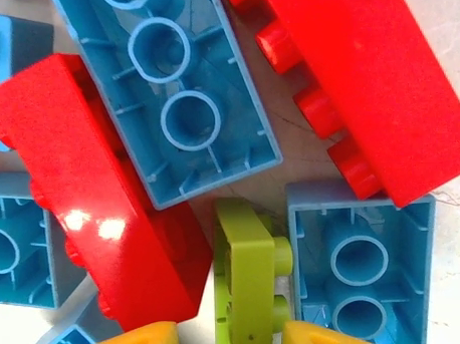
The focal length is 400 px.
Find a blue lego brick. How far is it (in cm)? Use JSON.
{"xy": [143, 11], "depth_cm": 8.4}
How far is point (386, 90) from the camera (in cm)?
7.3
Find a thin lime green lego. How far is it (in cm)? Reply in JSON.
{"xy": [250, 257], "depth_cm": 8.1}
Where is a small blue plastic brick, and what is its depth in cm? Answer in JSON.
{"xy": [2, 256], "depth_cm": 10.5}
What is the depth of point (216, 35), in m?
0.09
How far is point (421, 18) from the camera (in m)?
0.10
